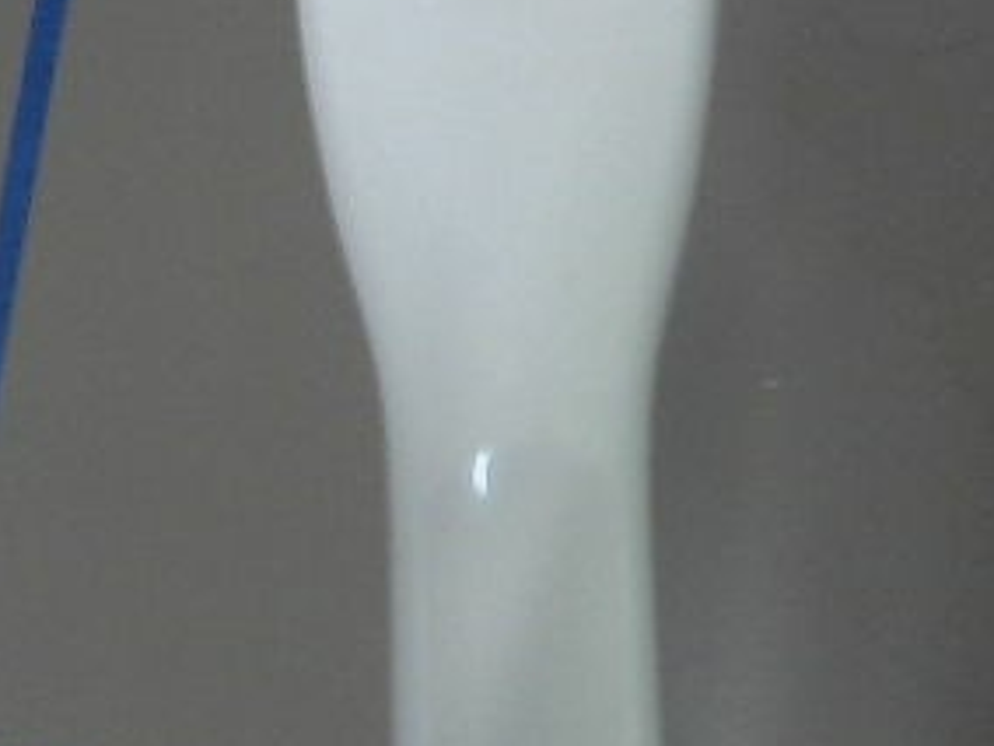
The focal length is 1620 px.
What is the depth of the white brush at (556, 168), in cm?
12.0
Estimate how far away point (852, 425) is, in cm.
33.7
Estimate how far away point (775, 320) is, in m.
0.343
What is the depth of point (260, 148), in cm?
39.4
